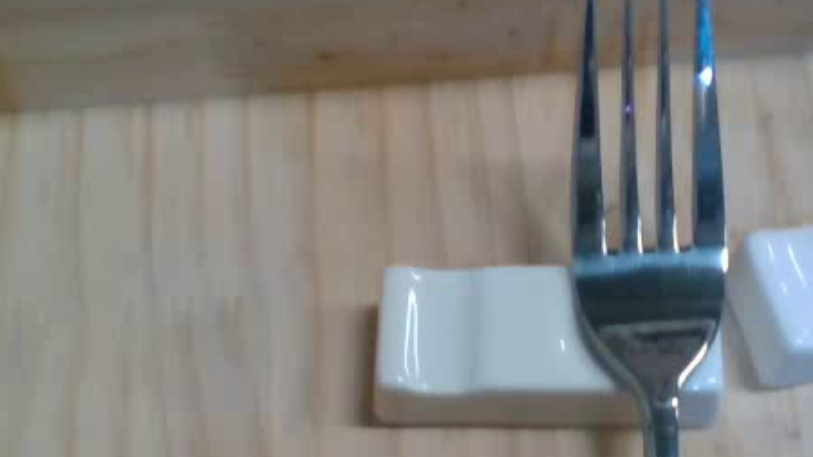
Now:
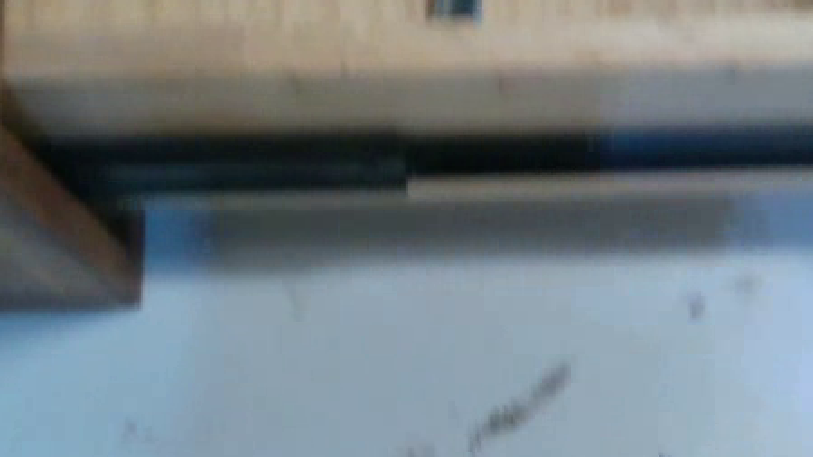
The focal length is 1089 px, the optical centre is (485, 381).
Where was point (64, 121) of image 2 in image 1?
out of view
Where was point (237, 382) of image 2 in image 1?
out of view
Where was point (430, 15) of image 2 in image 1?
out of view
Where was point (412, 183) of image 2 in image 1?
out of view
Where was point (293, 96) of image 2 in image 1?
out of view
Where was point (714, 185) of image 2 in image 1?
out of view
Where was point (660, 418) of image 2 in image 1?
out of view
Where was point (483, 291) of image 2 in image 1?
out of view
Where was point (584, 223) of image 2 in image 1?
out of view
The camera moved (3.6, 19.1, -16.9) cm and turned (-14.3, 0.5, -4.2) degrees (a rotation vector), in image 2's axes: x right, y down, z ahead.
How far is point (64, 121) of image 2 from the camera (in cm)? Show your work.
Same point in image 1: out of view, so can't triangulate
Depth ~ 29.7 cm
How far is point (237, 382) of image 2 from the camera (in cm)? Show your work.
Same point in image 1: out of view, so can't triangulate
Depth ~ 37.2 cm
